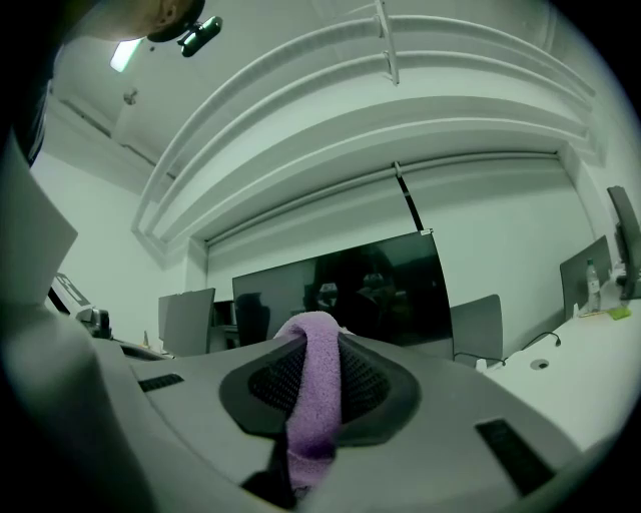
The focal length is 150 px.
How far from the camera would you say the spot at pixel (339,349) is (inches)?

4.1 in.

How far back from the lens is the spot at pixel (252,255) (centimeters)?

110.8 cm.

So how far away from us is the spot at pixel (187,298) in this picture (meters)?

0.599 m.

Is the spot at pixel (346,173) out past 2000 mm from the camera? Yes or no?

No.

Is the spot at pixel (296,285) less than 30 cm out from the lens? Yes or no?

No.

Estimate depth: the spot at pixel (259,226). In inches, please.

45.1 in.

